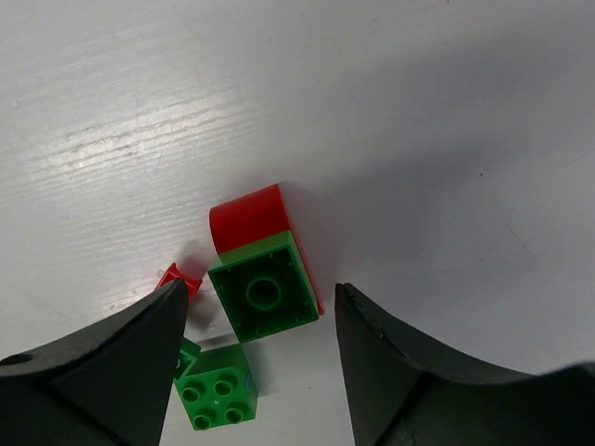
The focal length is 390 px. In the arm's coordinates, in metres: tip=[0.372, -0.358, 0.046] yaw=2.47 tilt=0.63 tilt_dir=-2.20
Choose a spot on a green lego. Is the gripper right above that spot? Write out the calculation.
Green lego: pixel (260, 279)
Spot straight below the gripper: (259, 287)
Error right in the picture: about 0.001 m
Error up in the picture: about 0.006 m
Picture right, in the arm's axes = (cos(yaw), sin(yaw)) = (cos(2.47), sin(2.47)) = (-0.783, 0.622)
Picture up, in the arm's axes = (-sin(yaw), cos(yaw)) = (-0.622, -0.783)
Move = error right * picture right + error up * picture up = 0.001 * (-0.783, 0.622) + 0.006 * (-0.622, -0.783) = (-0.005, -0.004) m
Target = tip + move = (0.372, -0.358) + (-0.005, -0.004) = (0.367, -0.362) m
Length of the move = sqrt((-0.005)^2 + (-0.004)^2) = 0.006 m
Lined up (within 0.02 m)? 0.006 < 0.02, so yes
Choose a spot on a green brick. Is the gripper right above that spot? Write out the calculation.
Green brick: pixel (189, 352)
Spot straight below the gripper: (259, 287)
Error right in the picture: about -0.031 m
Error up in the picture: about -0.033 m
Picture right, in the arm's axes = (cos(yaw), sin(yaw)) = (cos(2.47), sin(2.47)) = (-0.783, 0.622)
Picture up, in the arm's axes = (-sin(yaw), cos(yaw)) = (-0.622, -0.783)
Move = error right * picture right + error up * picture up = -0.031 * (-0.783, 0.622) + (-0.033) * (-0.622, -0.783) = (0.045, 0.007) m
Target = tip + move = (0.372, -0.358) + (0.045, 0.007) = (0.417, -0.351) m
Length of the move = sqrt(0.045^2 + 0.007^2) = 0.046 m
Lined up (within 0.02 m)? 0.046 >= 0.02, so no
